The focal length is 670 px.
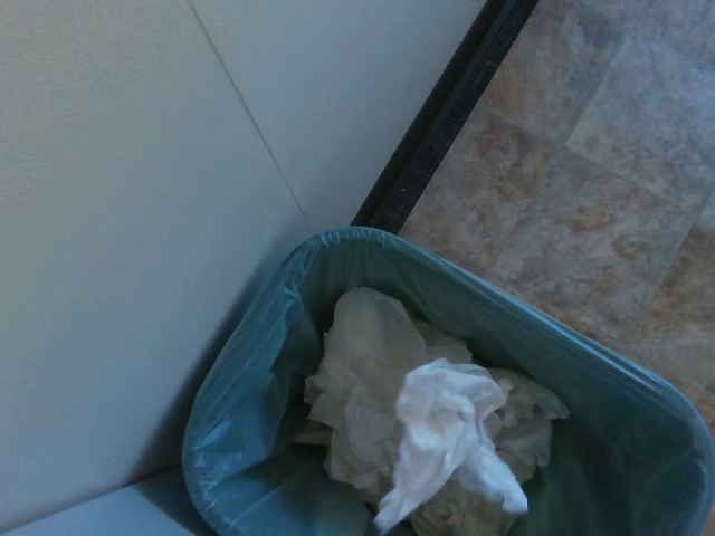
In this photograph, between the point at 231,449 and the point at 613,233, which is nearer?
the point at 231,449

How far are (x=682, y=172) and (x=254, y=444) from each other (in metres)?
0.665

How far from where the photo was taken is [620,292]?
2.851 feet

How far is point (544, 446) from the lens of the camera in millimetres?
655

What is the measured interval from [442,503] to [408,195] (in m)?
0.395

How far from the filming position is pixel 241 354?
49.9cm

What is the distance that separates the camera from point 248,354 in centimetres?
50.1

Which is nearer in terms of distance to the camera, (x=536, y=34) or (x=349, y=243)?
(x=349, y=243)

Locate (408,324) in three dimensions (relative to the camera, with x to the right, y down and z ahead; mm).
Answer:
(39, 49, 629)

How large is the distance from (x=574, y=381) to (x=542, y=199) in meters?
0.386

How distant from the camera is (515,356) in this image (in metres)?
0.595

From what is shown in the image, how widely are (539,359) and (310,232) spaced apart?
0.231 metres

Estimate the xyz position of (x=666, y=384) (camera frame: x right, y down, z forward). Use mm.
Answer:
(217, 82, 490)

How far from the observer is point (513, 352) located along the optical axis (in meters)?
0.587

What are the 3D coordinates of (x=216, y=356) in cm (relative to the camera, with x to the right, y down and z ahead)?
(-12.2, 6.9, 54.3)

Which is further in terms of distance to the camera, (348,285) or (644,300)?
(644,300)

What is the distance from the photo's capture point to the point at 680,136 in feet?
2.972

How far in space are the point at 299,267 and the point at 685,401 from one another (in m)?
0.297

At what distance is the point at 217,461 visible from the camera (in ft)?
1.734

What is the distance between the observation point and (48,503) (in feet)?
1.273

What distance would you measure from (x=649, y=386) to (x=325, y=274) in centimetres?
26.4
